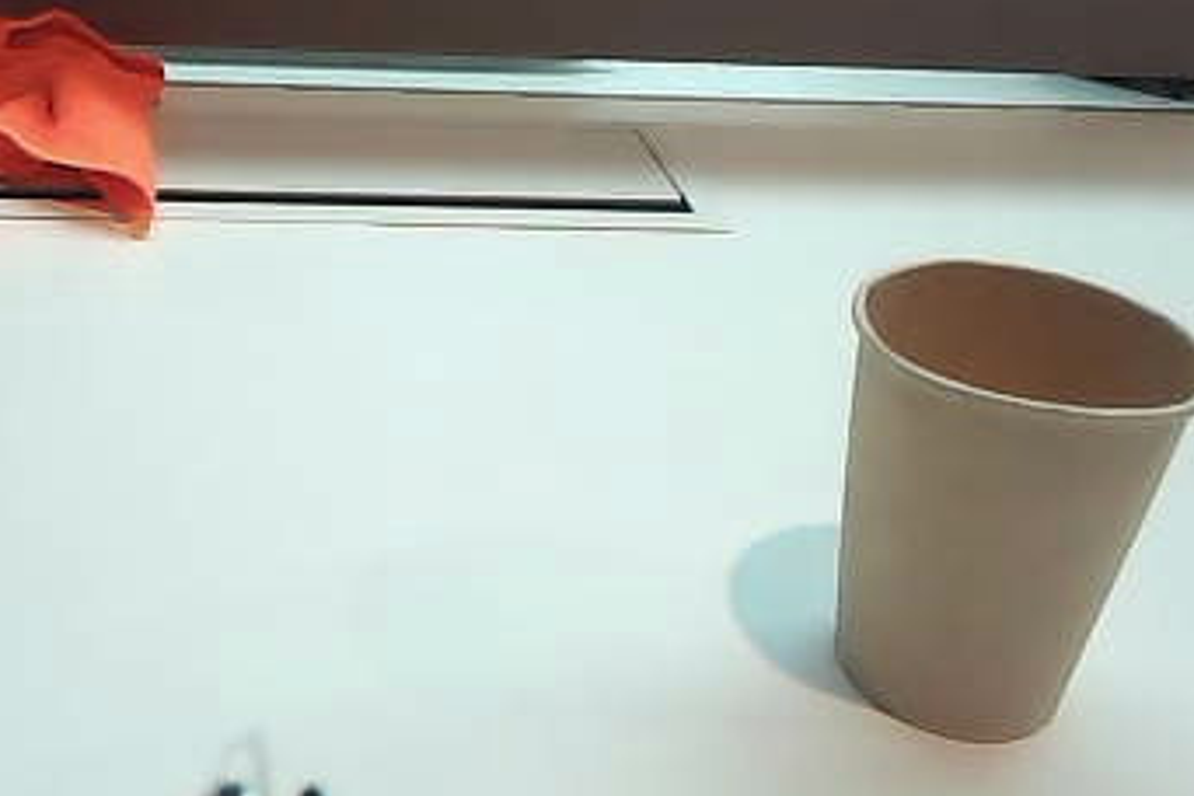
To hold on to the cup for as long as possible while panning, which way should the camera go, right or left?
Right.
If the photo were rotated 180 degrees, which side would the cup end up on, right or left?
Left.
